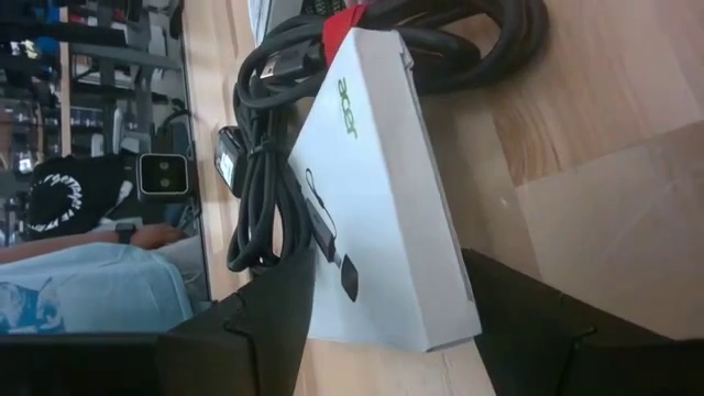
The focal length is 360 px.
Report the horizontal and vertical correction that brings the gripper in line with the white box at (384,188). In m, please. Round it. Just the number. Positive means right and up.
(0.00, 0.03)
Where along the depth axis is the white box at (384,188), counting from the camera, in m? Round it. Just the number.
0.09
